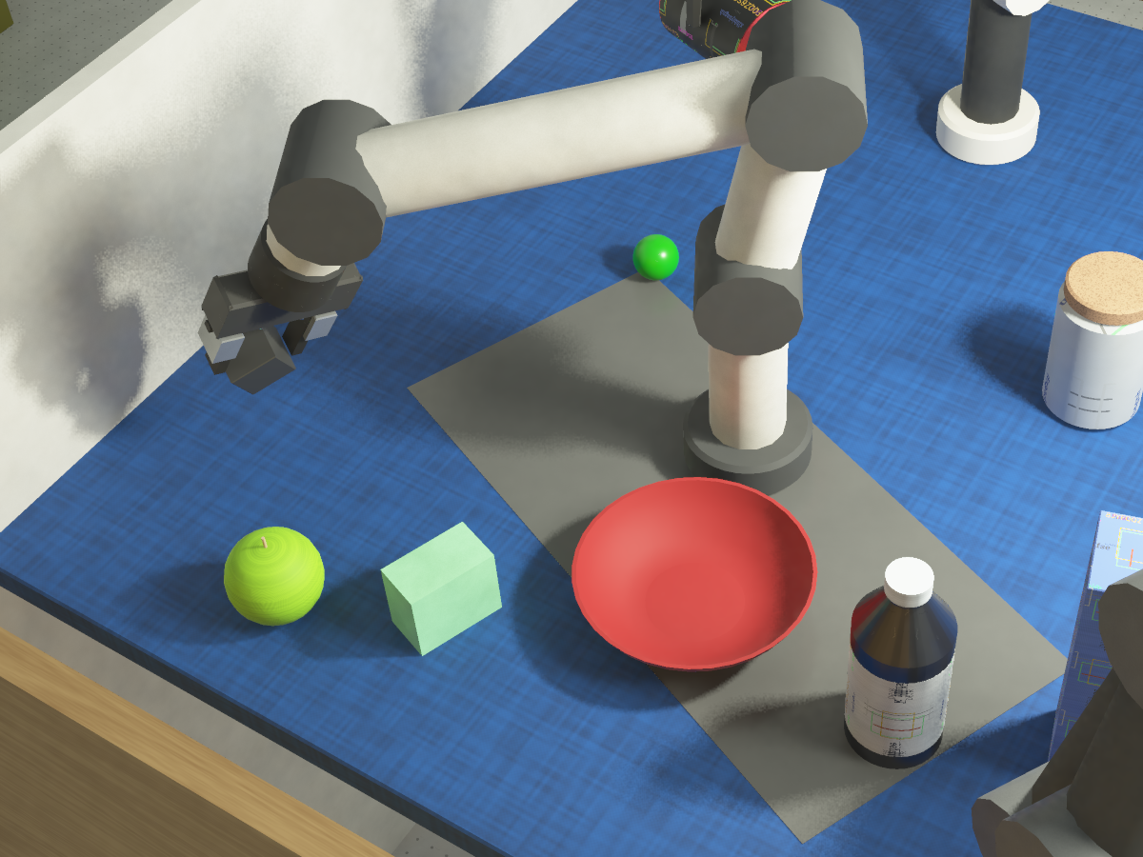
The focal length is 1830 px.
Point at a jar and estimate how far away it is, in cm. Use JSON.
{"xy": [1097, 343], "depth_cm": 136.9}
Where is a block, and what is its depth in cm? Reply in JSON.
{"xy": [442, 587], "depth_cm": 130.1}
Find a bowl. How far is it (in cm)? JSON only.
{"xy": [694, 573], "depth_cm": 136.4}
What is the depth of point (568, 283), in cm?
160.0
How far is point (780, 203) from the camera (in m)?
1.224
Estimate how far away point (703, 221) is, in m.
1.329
